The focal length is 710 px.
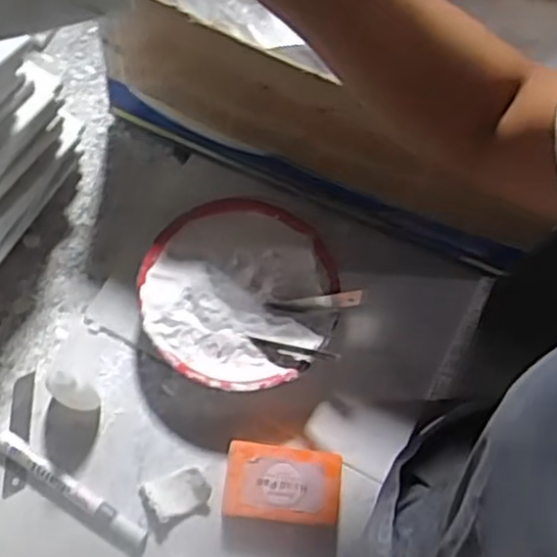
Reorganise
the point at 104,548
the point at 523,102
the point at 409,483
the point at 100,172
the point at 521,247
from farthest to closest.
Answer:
the point at 100,172 → the point at 521,247 → the point at 104,548 → the point at 409,483 → the point at 523,102

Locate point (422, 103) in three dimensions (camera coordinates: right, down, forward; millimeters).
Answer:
(80, -97, 404)

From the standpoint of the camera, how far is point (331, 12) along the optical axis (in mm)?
366

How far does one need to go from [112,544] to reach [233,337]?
0.636ft

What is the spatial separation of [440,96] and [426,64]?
0.021 metres

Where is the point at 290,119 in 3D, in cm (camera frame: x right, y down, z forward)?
(0.9, -12.4, 56.3)

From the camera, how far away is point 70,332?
2.023ft

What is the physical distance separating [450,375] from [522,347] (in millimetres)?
154

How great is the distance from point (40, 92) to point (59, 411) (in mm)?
259

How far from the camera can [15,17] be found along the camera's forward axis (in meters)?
0.316

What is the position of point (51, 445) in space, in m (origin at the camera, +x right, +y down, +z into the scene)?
(-0.188, 0.139, 0.579)

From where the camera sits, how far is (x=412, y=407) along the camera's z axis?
65.6 cm

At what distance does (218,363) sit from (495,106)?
0.976 feet

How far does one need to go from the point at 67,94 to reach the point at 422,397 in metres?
0.461

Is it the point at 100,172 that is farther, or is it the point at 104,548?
the point at 100,172

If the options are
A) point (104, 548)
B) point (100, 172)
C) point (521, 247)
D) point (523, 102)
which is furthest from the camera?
point (100, 172)

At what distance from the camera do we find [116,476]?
1.903ft

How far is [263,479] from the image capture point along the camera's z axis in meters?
0.570

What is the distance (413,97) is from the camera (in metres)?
0.402

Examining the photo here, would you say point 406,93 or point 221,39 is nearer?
point 406,93

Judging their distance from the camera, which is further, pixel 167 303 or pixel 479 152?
pixel 167 303

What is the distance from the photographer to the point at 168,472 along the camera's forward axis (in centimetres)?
58.6

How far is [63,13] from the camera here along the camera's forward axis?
1.088 ft
